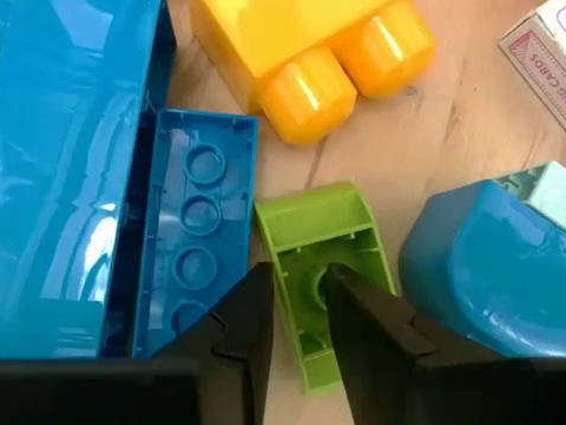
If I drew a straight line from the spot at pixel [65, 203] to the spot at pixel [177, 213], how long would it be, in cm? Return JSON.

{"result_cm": 3.3}

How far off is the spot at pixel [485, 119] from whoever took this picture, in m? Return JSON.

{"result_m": 0.147}

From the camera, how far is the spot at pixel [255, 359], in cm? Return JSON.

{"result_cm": 6.4}

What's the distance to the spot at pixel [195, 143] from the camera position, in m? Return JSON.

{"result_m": 0.119}

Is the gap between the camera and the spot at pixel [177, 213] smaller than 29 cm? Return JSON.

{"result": true}

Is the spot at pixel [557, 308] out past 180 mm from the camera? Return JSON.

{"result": false}

